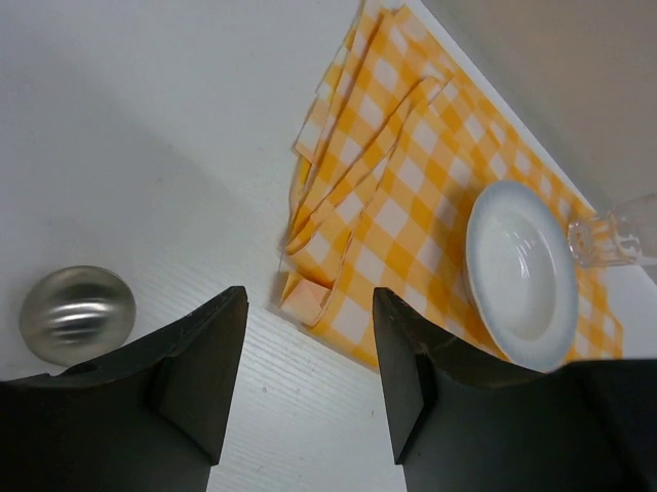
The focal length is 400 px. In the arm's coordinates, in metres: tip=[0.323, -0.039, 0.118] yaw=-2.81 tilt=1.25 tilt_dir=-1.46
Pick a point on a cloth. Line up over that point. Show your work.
Cloth: at (402, 142)
Going straight down, the gripper lands at: (216, 325)
Offset right in the picture ≈ 0.149 m
Offset up in the picture ≈ 0.166 m
Picture right, in the arm's axes = (cos(yaw), sin(yaw)) = (cos(-2.81), sin(-2.81)) = (-0.946, -0.326)
Picture up, in the arm's axes = (-sin(yaw), cos(yaw)) = (0.326, -0.946)
Move = offset right · picture right + offset up · picture up = 0.149 · (-0.946, -0.326) + 0.166 · (0.326, -0.946) = (-0.087, -0.206) m
New position = tip + move = (0.323, -0.039) + (-0.087, -0.206) = (0.236, -0.245) m
Distance to move = √((-0.087)² + (-0.206)²) = 0.224 m
Lined up already (within 0.02 m)? 0.224 ≥ 0.02, so no
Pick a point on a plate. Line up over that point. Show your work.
Plate: at (518, 260)
Going straight down, the gripper lands at: (216, 325)
Offset right in the picture ≈ 0.309 m
Offset up in the picture ≈ 0.083 m
Picture right, in the arm's axes = (cos(yaw), sin(yaw)) = (cos(-2.81), sin(-2.81)) = (-0.946, -0.326)
Picture up, in the arm's axes = (-sin(yaw), cos(yaw)) = (0.326, -0.946)
Move = offset right · picture right + offset up · picture up = 0.309 · (-0.946, -0.326) + 0.083 · (0.326, -0.946) = (-0.265, -0.179) m
New position = tip + move = (0.323, -0.039) + (-0.265, -0.179) = (0.058, -0.218) m
Distance to move = √((-0.265)² + (-0.179)²) = 0.320 m
Lined up already (within 0.02 m)? 0.320 ≥ 0.02, so no
